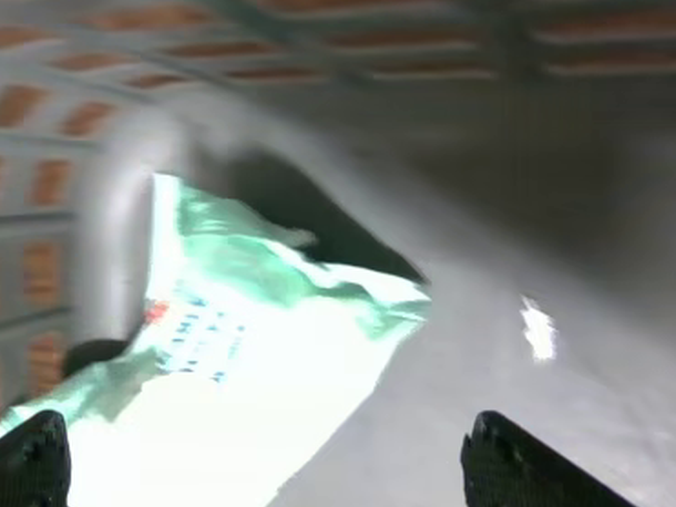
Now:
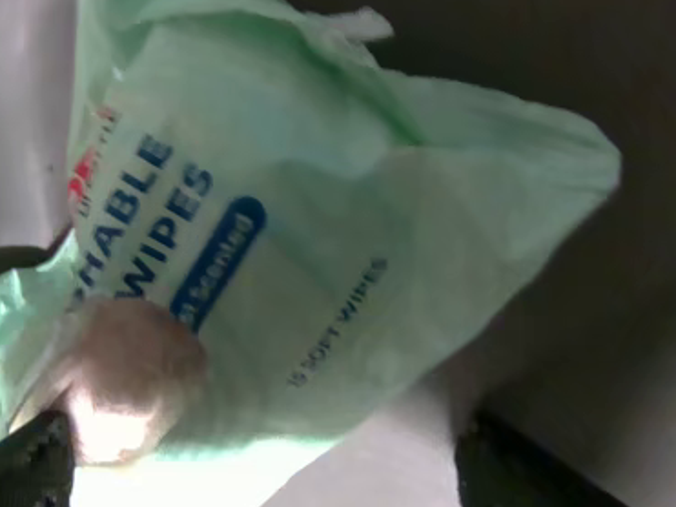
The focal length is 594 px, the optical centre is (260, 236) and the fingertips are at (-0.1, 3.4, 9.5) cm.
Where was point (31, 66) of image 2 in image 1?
[127, 223]
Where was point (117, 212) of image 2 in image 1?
[181, 331]
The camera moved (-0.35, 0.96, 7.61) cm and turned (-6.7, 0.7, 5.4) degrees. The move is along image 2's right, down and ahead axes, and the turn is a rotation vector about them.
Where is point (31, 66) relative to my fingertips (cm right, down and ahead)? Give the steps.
Same point in image 1: (127, 223)
Lens distortion: small
Without the rotation = (127, 223) rotated by (6.7, -0.7, -5.4) degrees = (114, 166)
Parallax in y = 166 - 66 = 100 px
Pixels from centre = 166 - 236 = -70 px
Depth = (focal length * move down - pixels from centre * move ahead) / parallax = (594 * 0.96 - (-70) * 7.61) / 100 = (570.24 - (-532.7)) / 100 = 1102.94 / 100 = 11.0 cm
Right of the camera = (x - centre x) * depth / focal length = (31 - 260) * 11.0 / 594 = -4.2 cm
Down from the camera = (y - centre y) * depth / focal length = (66 - 236) * 11.0 / 594 = -3.1 cm
Offset = (right, down, depth) - fingertips = (-4.2, -3.1, 11.0) - (-0.1, 3.4, 9.5) = (-4.1, -6.5, 1.5) cm
Is that point where the fingertips would close? no
